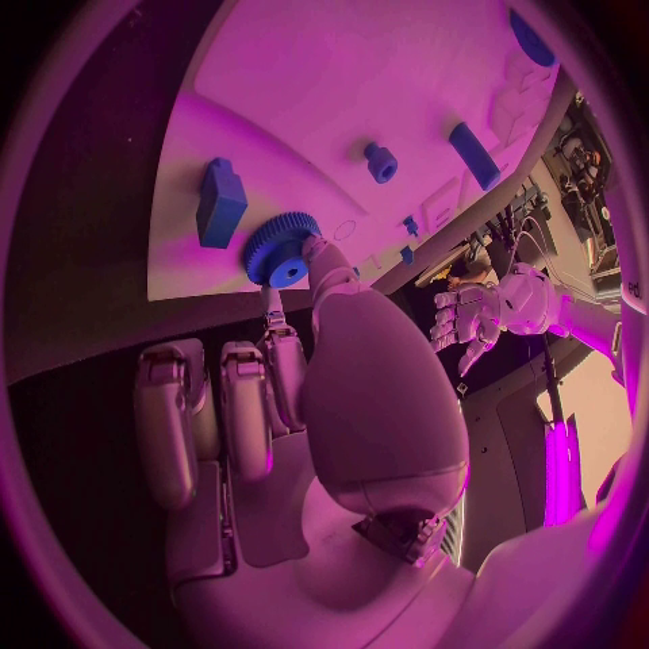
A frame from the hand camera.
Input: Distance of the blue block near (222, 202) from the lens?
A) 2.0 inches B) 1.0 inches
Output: A
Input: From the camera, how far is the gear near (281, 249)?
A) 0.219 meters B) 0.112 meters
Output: B
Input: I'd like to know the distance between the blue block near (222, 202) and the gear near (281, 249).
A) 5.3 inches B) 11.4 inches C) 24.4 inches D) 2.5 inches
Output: D
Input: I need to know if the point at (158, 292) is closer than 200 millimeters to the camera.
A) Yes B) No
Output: A
